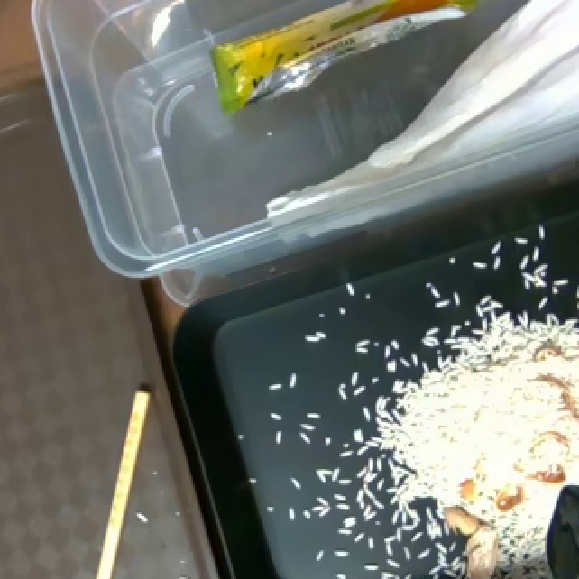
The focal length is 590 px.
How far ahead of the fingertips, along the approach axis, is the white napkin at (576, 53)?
Around 23.2 centimetres forward.
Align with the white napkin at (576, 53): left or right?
It's right for the white napkin at (576, 53).
